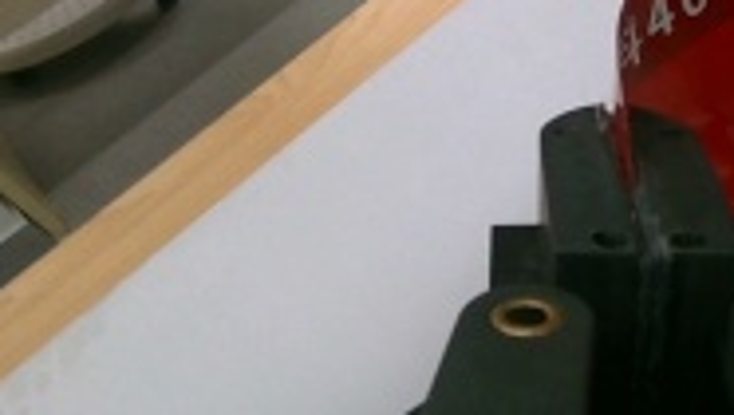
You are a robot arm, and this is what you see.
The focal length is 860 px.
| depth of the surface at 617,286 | 0.08m |
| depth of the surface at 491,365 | 0.07m |
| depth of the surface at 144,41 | 1.85m |
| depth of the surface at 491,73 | 0.41m |
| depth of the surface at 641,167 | 0.09m |
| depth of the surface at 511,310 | 0.07m |
